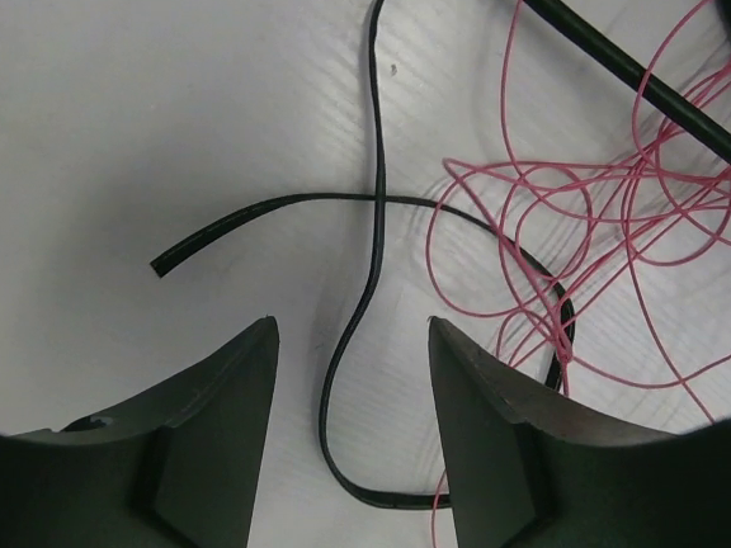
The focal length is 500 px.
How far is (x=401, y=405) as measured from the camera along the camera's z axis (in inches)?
7.67

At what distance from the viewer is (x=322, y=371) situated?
0.607 ft

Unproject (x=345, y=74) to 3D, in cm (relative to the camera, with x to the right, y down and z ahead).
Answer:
(-0.6, -6.3, 15.6)

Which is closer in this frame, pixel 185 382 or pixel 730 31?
pixel 185 382

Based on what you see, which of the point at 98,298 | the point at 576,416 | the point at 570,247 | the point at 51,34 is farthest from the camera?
the point at 570,247

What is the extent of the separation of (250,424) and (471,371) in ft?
0.165

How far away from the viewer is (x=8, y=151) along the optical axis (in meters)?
0.147

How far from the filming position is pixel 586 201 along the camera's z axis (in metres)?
0.181

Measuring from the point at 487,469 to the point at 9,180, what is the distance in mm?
158

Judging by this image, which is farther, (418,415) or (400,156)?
(418,415)

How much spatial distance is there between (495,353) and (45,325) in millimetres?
162

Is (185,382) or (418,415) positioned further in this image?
(418,415)

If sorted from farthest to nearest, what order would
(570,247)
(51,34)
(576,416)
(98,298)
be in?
1. (570,247)
2. (98,298)
3. (51,34)
4. (576,416)

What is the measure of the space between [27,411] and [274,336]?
0.101 metres

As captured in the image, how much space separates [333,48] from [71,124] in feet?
0.272

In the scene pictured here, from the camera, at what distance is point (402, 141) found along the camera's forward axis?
0.542ft

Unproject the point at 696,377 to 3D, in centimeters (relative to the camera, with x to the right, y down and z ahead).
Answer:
(14.3, 4.5, 21.5)

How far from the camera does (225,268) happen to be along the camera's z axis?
0.550 ft

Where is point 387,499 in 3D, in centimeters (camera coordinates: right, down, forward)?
(0.9, 9.3, 20.5)

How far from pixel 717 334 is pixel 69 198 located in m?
0.253

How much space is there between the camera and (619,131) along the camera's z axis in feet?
0.580

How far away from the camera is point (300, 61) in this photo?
0.502 feet

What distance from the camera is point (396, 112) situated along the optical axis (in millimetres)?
162
